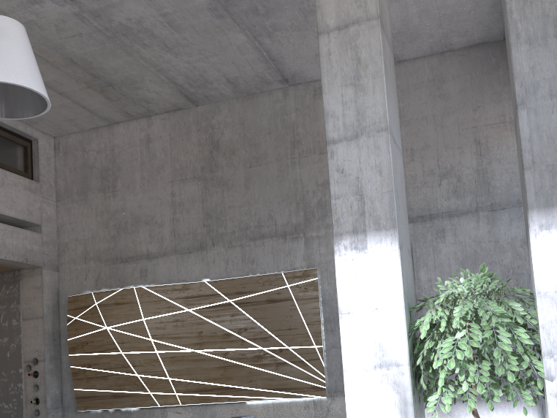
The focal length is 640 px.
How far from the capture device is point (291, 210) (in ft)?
25.7

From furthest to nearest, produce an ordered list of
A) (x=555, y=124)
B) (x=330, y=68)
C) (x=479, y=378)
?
(x=330, y=68)
(x=555, y=124)
(x=479, y=378)

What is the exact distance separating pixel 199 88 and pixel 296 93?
1170mm

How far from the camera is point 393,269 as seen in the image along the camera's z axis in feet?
12.6

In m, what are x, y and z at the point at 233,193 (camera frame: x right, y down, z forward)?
(-0.56, -0.19, 8.16)

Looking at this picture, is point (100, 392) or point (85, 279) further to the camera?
point (85, 279)

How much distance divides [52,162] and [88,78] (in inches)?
76.5

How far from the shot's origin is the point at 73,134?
30.2 feet

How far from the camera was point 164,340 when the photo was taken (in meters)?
7.82

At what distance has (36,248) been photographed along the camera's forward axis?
8509 millimetres

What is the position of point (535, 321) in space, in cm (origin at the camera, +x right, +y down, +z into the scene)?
(146, 63, 356)

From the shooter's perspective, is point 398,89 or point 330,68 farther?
point 398,89

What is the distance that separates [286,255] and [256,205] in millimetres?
743

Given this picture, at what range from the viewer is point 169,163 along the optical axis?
28.1 ft

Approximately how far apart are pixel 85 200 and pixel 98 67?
2.12 meters

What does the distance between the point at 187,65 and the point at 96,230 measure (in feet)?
8.69

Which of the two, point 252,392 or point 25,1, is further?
point 252,392

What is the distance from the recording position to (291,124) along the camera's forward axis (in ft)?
26.5

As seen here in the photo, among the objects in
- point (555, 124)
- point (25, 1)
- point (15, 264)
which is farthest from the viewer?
point (15, 264)

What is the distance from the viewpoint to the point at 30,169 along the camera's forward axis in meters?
8.82

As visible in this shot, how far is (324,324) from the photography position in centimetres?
738

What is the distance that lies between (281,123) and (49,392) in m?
4.56

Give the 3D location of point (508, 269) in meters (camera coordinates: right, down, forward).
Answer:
(2.47, 0.64, 6.83)
